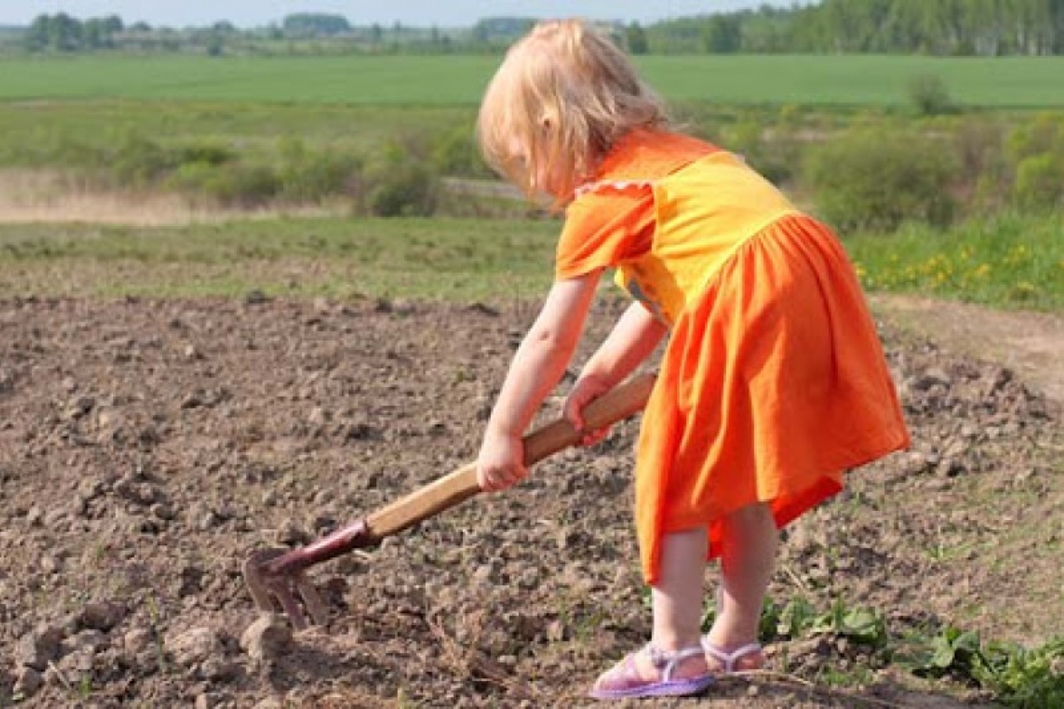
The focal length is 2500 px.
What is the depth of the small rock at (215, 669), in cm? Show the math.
Endpoints: (198, 668), (237, 668)
Physical size: about 7.5 cm
Apparent size = 237 - 198 = 39 px
Depth = focal length * physical size / apparent size = 2500 * 7.5 / 39 = 480.8 cm
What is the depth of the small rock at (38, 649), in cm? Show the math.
Endpoints: (15, 647), (60, 647)
Physical size: about 9.2 cm
Apparent size = 60 - 15 = 45 px
Depth = focal length * physical size / apparent size = 2500 * 9.2 / 45 = 511.1 cm
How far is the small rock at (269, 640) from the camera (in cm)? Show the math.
Endpoints: (285, 620), (249, 657)
Physical size: about 10.3 cm
Apparent size = sqrt((285 - 249)^2 + (657 - 620)^2) = 52 px
Depth = focal length * physical size / apparent size = 2500 * 10.3 / 52 = 495.2 cm
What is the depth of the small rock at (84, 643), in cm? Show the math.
Endpoints: (62, 642), (107, 640)
Physical size: about 9.2 cm
Apparent size = sqrt((107 - 62)^2 + (642 - 640)^2) = 45 px
Depth = focal length * physical size / apparent size = 2500 * 9.2 / 45 = 511.1 cm
